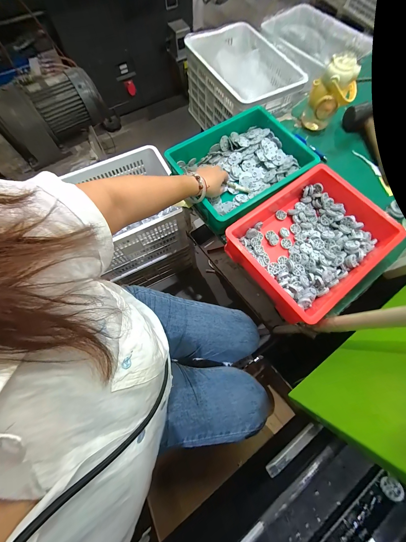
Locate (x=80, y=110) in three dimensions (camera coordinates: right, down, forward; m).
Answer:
(-0.588, -0.769, 0.949)

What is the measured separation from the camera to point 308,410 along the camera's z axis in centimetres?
31.4

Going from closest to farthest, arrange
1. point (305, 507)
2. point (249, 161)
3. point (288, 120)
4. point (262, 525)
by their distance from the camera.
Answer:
point (262, 525), point (305, 507), point (249, 161), point (288, 120)

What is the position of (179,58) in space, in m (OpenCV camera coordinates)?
(-0.196, -1.756, 1.632)

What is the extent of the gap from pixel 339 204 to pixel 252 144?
1.029 ft

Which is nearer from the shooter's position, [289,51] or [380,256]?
[380,256]

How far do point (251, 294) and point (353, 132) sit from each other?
0.68m

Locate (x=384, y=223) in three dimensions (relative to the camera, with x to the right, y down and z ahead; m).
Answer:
(0.464, -0.121, 0.504)

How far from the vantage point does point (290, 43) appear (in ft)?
3.37

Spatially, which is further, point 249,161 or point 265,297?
point 265,297

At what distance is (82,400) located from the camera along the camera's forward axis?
0.16m

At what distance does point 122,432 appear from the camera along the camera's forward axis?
0.19 metres

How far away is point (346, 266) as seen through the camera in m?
0.49

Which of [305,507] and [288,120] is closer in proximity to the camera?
[305,507]

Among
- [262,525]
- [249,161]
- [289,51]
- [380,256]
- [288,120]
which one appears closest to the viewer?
[262,525]

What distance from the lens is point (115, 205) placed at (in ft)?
1.05

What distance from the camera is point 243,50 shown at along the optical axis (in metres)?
1.05

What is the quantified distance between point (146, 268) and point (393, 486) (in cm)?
100.2

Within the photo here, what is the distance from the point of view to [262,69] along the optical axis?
106.3 centimetres

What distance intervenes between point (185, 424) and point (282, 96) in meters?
1.32

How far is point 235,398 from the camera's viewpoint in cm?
43.7

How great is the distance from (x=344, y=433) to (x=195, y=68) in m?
1.55

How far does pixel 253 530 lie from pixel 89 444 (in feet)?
0.98
